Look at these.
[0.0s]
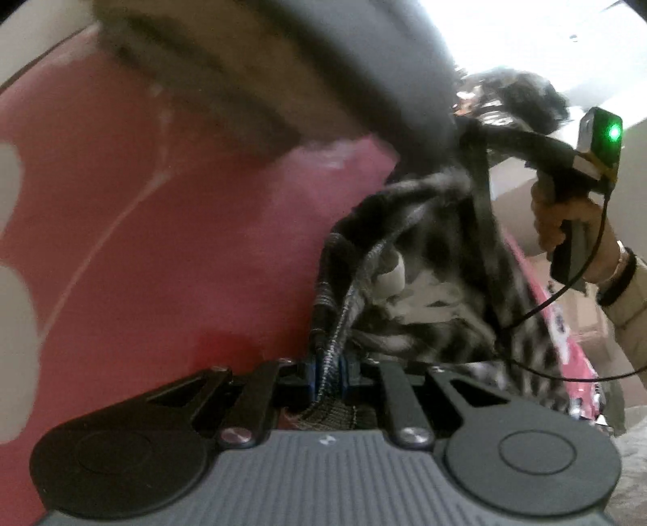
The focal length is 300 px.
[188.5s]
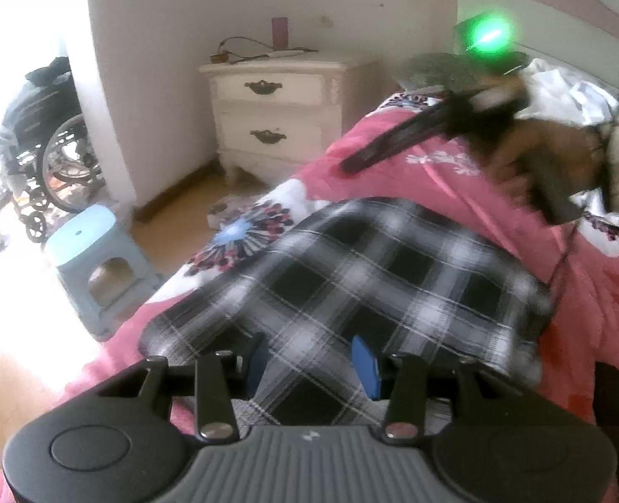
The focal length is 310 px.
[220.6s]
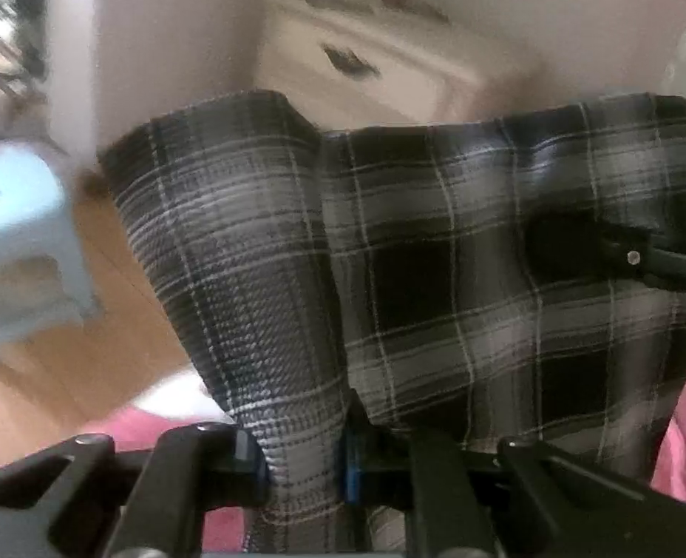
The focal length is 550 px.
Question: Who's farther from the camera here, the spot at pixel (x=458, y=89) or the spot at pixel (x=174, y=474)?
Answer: the spot at pixel (x=458, y=89)

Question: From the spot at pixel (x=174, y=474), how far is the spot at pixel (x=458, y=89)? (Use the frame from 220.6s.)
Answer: 97.3 centimeters

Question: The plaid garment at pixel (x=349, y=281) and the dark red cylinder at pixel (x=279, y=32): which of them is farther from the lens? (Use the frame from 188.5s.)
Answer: the dark red cylinder

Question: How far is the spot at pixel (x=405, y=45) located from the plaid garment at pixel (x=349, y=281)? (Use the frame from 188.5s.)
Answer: 115.9 centimeters

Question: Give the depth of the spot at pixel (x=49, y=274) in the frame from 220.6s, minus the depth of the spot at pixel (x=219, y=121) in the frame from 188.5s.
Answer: -18.1 centimeters

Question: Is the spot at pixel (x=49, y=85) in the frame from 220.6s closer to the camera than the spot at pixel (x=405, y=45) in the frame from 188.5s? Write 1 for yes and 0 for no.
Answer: 0

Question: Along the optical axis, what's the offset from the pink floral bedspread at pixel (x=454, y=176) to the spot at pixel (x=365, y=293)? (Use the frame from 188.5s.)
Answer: -18.7 centimeters

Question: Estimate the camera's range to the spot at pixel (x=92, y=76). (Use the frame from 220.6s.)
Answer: 108.6 centimeters

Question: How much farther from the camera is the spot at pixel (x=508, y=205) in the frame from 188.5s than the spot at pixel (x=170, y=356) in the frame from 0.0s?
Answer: 21.7 centimeters

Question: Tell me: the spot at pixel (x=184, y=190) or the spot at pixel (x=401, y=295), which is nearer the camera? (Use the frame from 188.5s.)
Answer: the spot at pixel (x=401, y=295)

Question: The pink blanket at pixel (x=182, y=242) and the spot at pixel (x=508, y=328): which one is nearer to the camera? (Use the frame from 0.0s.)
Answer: the pink blanket at pixel (x=182, y=242)

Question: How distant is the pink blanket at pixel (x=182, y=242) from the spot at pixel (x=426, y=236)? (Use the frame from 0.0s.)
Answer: 18.9 centimeters

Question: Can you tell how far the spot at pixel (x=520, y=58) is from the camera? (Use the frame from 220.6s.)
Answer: 117.1 centimeters

